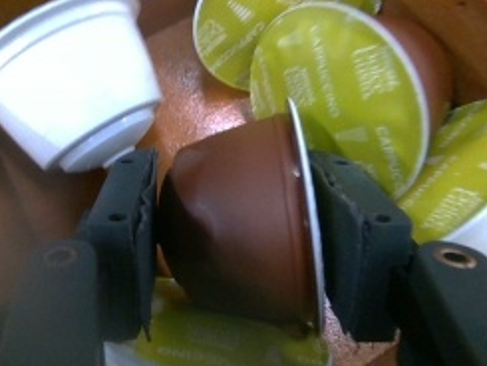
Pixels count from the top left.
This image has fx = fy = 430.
Which one is farther, camera-wise: the brown coffee capsule @ <233, 219> or the white capsule @ <62, 88>?
Answer: The white capsule
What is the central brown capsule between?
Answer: The brown capsule is between the gripper's two dark fingers.
For a two-finger grasp, how wide is the white capsule @ <62, 88>, in millimetres? A rough figure will do. Say it as you would aloud.
Answer: Forty-five millimetres
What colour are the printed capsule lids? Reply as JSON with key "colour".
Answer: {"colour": "yellow-green"}
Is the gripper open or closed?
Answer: Closed around a capsule
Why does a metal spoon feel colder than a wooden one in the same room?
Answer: Metal conducts heat away from your hand faster than wood does.
